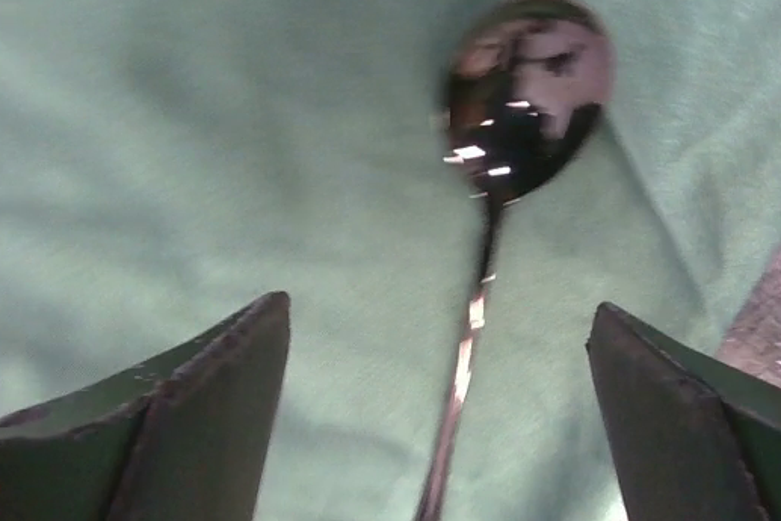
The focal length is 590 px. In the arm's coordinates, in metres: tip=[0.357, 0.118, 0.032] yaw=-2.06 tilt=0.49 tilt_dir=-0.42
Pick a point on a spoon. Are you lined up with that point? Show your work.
Spoon: pixel (526, 98)
Going straight down, the gripper lands at: (439, 276)
Error right in the image ≈ 0.021 m
Error up in the image ≈ 0.053 m
Image right, in the arm's axes = (cos(yaw), sin(yaw)) = (cos(-2.06), sin(-2.06)) = (-0.470, -0.883)
Image up, in the arm's axes = (-sin(yaw), cos(yaw)) = (0.883, -0.470)
Move = error right * image right + error up * image up = 0.021 * (-0.470, -0.883) + 0.053 * (0.883, -0.470) = (0.037, -0.043) m
Goal = tip + move = (0.357, 0.118) + (0.037, -0.043) = (0.394, 0.075) m
Distance to move = sqrt(0.037^2 + (-0.043)^2) = 0.057 m
Lined up (within 0.02 m)? 0.057 >= 0.02, so no
